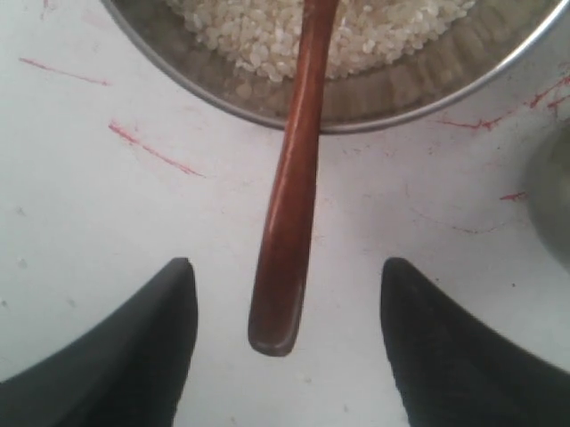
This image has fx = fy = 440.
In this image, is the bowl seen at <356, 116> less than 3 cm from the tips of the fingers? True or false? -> False
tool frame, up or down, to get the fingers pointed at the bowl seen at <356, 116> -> up
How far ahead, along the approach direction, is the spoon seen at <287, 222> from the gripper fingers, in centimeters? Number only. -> 1.2
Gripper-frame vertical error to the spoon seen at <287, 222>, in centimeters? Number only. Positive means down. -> -2.3
